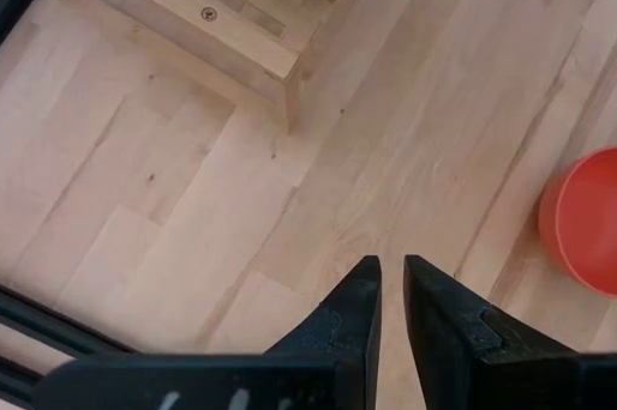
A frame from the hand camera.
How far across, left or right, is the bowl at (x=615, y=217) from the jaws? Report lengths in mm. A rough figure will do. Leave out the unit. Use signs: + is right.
275

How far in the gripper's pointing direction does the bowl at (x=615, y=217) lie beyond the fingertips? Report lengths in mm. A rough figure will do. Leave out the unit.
308

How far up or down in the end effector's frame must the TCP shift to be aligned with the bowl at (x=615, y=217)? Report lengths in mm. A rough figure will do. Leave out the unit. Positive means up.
-107

